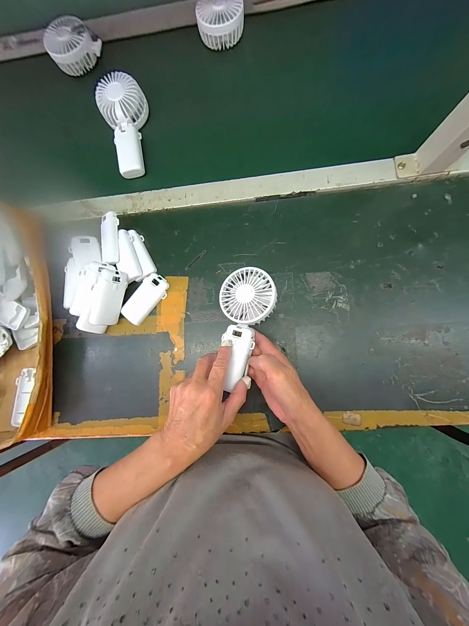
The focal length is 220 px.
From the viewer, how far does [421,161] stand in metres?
0.350

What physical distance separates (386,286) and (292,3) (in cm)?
58.2

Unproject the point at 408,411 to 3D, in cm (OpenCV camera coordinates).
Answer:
(26.6, 15.1, 32.9)

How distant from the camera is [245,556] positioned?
186 mm

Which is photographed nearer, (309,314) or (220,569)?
(220,569)

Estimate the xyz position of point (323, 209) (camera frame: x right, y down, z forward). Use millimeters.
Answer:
(157, -183, 381)

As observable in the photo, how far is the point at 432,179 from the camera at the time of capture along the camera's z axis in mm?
370

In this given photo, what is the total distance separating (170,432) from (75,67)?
719mm

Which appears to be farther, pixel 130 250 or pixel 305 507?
pixel 130 250

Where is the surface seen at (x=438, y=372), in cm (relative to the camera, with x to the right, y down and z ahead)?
(31.3, 9.1, 33.1)

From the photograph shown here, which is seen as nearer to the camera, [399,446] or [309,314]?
[309,314]

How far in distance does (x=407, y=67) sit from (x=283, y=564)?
80.7cm

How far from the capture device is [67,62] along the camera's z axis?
1.433 ft

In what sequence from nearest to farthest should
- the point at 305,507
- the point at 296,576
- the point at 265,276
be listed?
1. the point at 296,576
2. the point at 305,507
3. the point at 265,276

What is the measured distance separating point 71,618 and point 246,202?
501mm

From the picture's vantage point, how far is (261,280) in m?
0.325

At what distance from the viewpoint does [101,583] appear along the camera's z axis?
6.68 inches

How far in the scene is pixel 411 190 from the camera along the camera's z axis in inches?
14.64

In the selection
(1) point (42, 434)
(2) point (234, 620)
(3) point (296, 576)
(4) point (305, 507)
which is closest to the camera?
(2) point (234, 620)

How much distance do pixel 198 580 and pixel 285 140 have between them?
79.7 centimetres

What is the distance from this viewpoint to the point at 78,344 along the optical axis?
0.391m

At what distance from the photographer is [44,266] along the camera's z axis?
0.372 metres

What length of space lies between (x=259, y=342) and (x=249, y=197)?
26.2 cm
